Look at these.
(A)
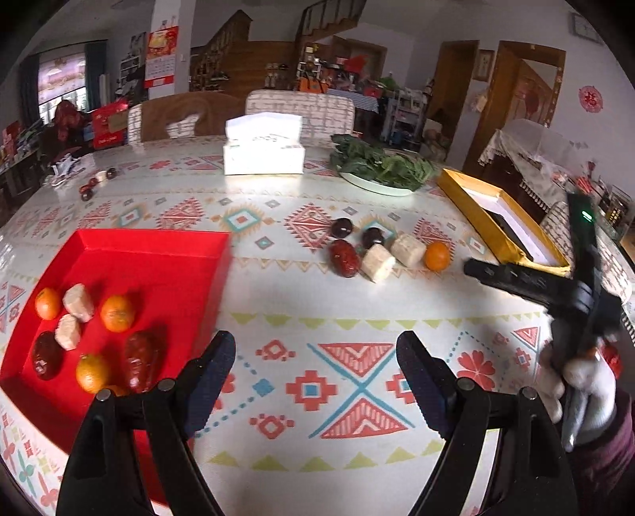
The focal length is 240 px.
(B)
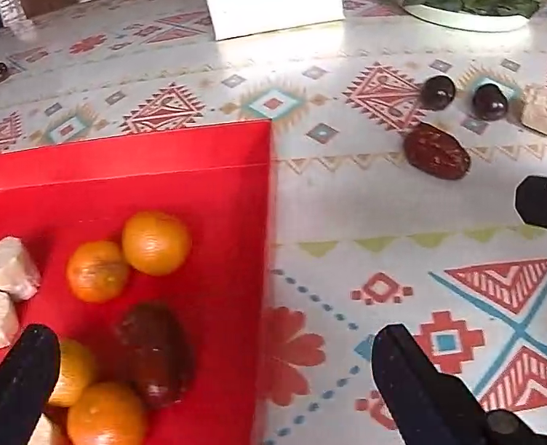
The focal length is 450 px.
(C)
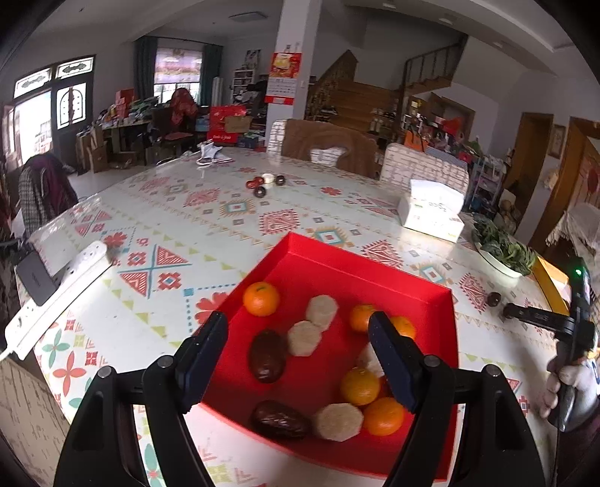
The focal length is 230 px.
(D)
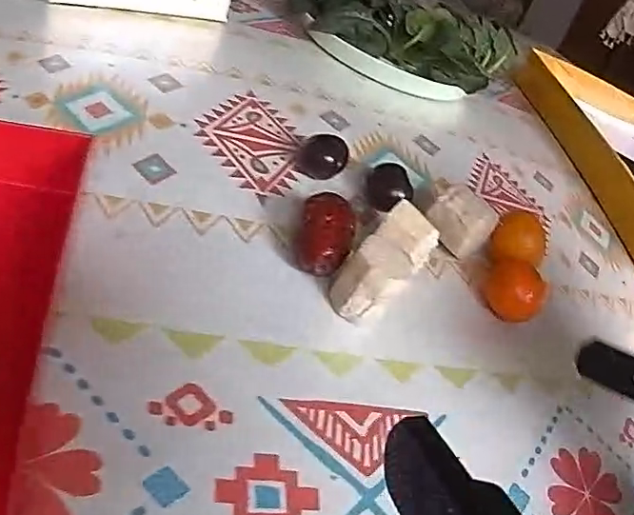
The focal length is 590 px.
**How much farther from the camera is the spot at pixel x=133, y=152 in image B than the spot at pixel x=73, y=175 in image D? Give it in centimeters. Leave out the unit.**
4.4

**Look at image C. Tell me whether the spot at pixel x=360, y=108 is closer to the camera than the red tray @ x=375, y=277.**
No.

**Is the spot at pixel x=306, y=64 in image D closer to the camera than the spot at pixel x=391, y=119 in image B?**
No.

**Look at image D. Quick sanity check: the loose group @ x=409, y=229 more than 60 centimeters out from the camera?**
No.

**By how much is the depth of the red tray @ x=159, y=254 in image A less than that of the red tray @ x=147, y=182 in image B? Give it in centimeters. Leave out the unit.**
5.6

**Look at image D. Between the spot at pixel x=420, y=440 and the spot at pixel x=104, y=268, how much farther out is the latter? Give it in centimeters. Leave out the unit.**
13.0

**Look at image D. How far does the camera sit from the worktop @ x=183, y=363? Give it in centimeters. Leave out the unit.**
21.5

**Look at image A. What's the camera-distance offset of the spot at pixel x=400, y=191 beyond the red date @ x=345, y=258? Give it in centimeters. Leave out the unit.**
16.1

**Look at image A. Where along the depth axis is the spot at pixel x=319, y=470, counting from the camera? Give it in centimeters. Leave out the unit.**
12.3

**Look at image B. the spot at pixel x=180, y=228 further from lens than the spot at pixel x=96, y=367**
Yes.

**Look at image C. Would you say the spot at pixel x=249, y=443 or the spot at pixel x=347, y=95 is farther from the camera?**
spot at pixel x=347, y=95

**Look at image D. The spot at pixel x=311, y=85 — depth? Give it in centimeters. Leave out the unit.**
41.2

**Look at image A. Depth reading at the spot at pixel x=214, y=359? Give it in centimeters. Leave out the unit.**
8.6

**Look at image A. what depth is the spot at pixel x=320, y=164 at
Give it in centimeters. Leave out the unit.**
47.7

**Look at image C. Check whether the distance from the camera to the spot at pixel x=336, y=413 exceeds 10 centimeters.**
Yes.

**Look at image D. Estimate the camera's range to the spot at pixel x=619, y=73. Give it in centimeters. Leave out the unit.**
172.3

